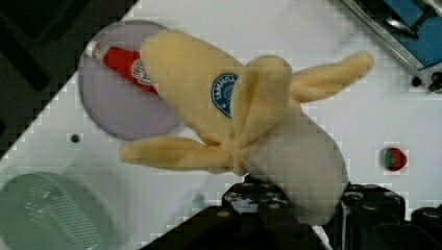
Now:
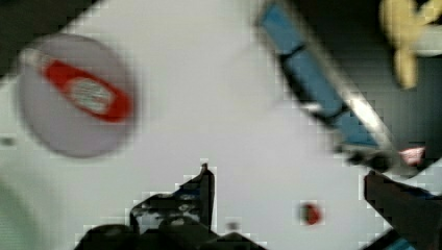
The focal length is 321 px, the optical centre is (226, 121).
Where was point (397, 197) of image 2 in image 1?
on the gripper
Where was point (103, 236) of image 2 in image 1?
on the gripper
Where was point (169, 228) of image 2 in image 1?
on the gripper
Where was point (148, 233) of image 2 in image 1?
on the gripper
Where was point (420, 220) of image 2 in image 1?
on the gripper
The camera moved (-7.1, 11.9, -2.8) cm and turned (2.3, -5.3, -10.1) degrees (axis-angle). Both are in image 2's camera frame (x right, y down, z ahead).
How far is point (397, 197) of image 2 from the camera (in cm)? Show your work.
Same point in image 1: it moves with the camera, so can't triangulate
Depth by eye ~ 14.0 cm
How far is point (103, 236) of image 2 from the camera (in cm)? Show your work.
Same point in image 1: it moves with the camera, so can't triangulate
Depth by eye ~ 9.4 cm
